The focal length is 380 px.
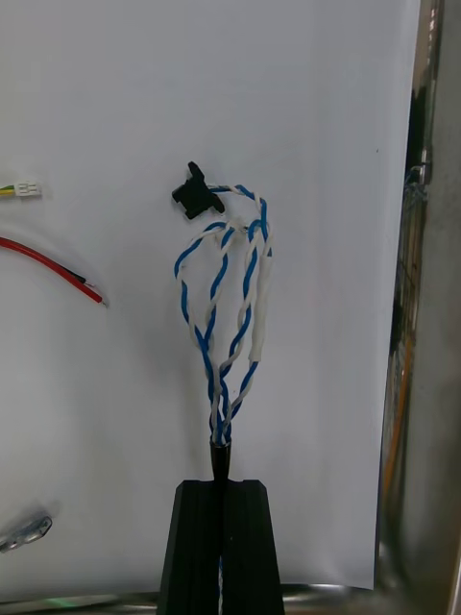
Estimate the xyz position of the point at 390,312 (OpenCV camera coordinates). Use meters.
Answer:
(0.053, 0.002, 0.120)

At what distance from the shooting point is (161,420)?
0.428 ft

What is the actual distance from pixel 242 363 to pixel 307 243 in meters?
0.043

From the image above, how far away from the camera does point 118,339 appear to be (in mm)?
119

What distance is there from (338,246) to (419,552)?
120mm

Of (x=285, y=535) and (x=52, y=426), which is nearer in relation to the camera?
(x=52, y=426)

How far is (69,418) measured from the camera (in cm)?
12.9

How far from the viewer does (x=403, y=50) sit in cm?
9.4

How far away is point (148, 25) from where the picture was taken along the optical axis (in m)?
0.090

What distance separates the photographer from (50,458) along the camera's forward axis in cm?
13.4

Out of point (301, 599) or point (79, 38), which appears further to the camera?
point (301, 599)

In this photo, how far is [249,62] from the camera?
94 millimetres

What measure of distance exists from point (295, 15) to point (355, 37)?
16 mm

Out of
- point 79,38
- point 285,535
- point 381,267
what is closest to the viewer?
point 79,38

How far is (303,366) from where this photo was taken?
0.125 metres

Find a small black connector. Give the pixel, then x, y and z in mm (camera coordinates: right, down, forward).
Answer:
[197,197], at (-7, -30, 103)

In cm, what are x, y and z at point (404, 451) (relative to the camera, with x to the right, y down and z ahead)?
(6.5, 5.2, 13.5)

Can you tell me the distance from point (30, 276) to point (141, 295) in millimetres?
33
